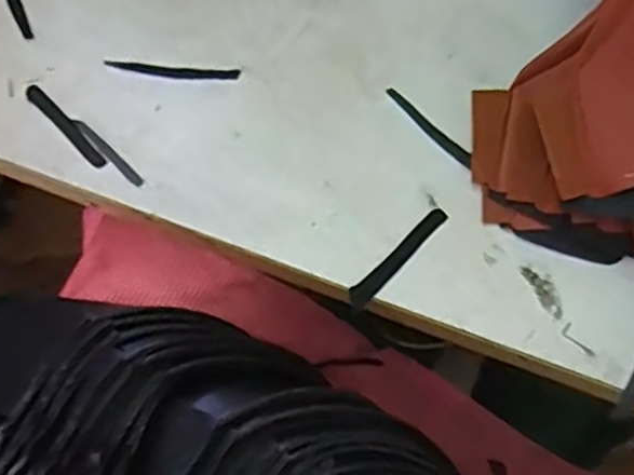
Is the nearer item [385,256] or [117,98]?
[385,256]

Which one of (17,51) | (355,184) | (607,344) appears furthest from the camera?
(17,51)

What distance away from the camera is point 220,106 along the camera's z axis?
38.8 centimetres

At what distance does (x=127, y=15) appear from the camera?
408mm

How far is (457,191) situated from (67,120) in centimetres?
20.8

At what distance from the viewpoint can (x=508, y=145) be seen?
0.356 meters

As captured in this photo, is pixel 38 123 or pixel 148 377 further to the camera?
pixel 38 123

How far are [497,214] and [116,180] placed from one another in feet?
0.637

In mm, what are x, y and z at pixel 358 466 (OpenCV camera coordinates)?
(19, 108, 342)

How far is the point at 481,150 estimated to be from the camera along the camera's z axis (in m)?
0.360

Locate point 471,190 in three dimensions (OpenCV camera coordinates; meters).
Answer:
(0.076, -0.023, 0.358)

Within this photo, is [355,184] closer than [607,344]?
No

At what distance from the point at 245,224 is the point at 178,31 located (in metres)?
0.119

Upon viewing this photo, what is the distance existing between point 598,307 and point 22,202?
3.443 feet

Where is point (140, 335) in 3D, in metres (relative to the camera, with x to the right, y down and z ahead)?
(-0.084, 0.047, 0.354)

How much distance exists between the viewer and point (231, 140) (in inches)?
15.04

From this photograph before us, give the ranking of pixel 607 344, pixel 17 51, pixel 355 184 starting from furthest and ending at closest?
pixel 17 51
pixel 355 184
pixel 607 344

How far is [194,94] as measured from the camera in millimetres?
392

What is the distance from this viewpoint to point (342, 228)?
363 mm

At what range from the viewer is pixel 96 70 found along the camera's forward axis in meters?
0.401

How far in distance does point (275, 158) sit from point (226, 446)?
14.4 centimetres

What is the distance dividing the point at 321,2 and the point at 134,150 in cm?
12.9

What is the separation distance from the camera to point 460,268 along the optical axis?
13.82 inches
